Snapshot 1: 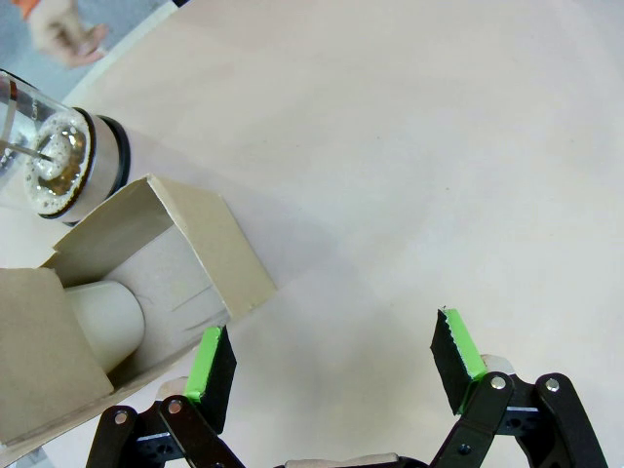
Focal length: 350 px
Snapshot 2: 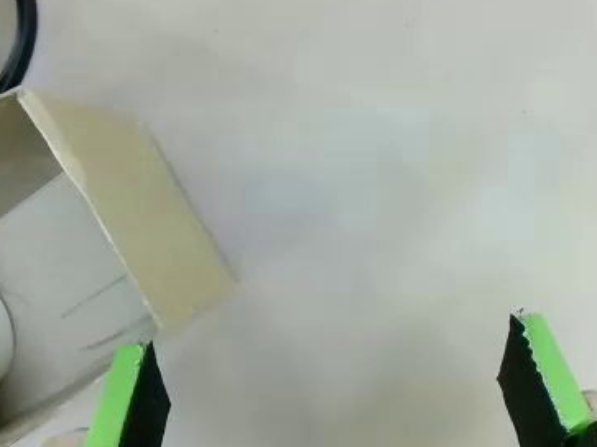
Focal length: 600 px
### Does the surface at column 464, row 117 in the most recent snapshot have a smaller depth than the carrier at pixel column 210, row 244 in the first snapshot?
No.

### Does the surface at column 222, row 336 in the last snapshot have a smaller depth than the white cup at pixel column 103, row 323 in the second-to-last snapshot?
No.

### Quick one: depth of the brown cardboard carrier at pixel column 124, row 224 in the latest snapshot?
About 6.8 inches.

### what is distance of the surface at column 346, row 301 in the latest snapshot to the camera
About 9.3 inches.

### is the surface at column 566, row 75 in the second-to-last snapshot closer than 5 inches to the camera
No.

